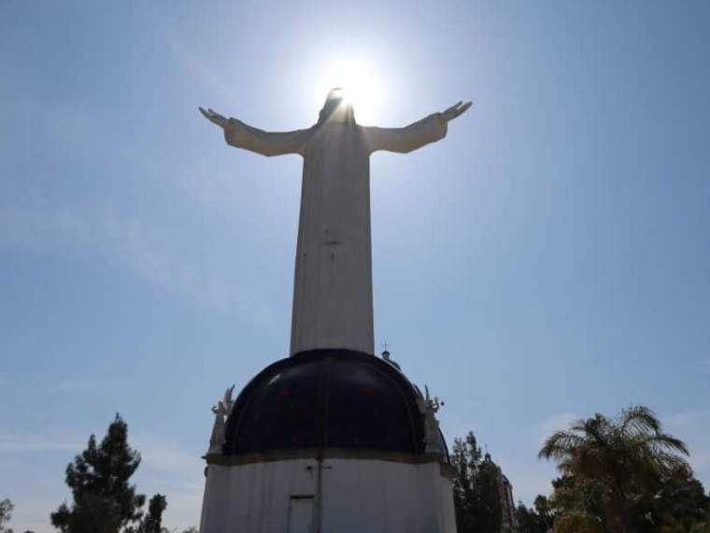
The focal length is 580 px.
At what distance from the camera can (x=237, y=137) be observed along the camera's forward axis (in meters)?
23.2

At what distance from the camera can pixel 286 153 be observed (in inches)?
927

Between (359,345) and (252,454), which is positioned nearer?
(252,454)

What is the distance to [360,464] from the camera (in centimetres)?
1442

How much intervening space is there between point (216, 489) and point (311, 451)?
2839mm

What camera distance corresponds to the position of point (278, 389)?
53.0 ft

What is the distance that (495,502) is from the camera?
3282 cm

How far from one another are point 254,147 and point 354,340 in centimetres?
957

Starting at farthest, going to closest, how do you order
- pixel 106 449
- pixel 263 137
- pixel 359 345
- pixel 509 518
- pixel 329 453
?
pixel 509 518 > pixel 106 449 > pixel 263 137 > pixel 359 345 > pixel 329 453

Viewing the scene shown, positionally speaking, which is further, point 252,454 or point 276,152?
point 276,152

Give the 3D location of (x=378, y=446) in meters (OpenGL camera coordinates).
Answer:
(0.60, -4.59, -14.89)

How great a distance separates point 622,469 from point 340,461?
9951mm

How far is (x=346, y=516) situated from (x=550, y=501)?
10948 mm

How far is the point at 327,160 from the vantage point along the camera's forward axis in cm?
2201

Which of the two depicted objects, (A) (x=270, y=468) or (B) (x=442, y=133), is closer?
(A) (x=270, y=468)

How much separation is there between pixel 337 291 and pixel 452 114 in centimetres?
928

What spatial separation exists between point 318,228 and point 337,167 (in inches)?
107

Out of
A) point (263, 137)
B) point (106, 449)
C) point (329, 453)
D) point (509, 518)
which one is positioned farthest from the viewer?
point (509, 518)

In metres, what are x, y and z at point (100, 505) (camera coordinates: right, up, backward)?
(-12.34, -11.55, -28.18)

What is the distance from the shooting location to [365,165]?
894 inches

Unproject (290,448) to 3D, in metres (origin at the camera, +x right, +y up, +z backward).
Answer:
(-1.65, -4.60, -14.75)

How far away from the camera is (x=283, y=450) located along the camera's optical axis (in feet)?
48.4

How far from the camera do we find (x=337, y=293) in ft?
62.7
